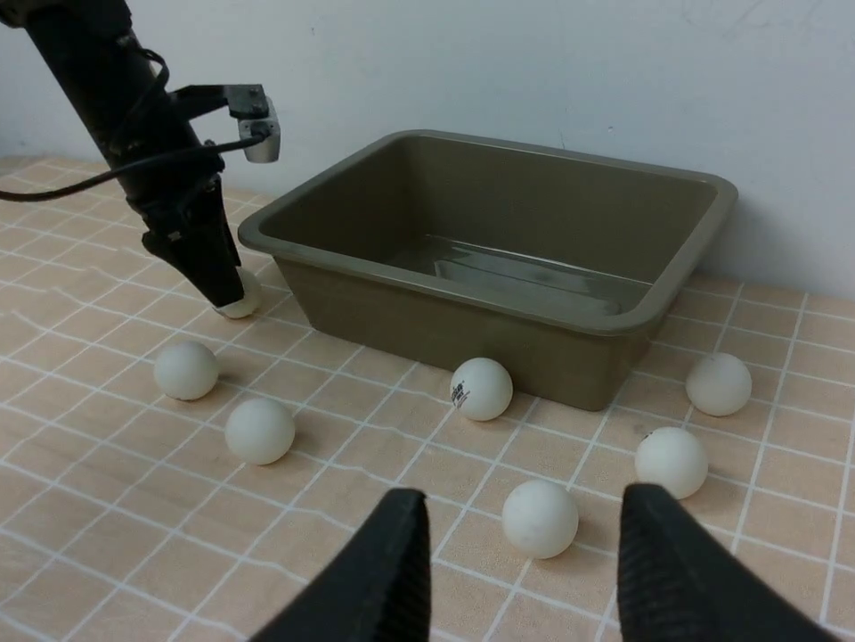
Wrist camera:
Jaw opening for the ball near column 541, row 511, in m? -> A gripper closing on the ball near column 541, row 511 needs an opening of about 0.039 m.
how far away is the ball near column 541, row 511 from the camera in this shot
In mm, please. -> In this image, the depth of the ball near column 541, row 511 is roughly 413 mm.
